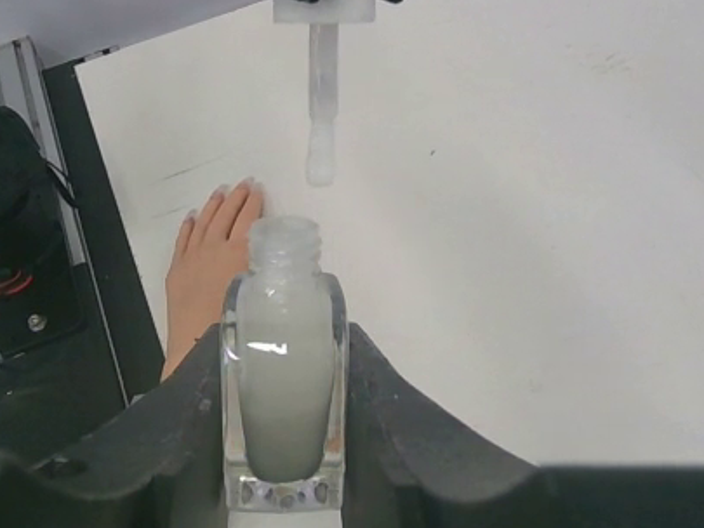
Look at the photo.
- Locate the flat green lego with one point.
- I can't find the flat green lego in this picture.
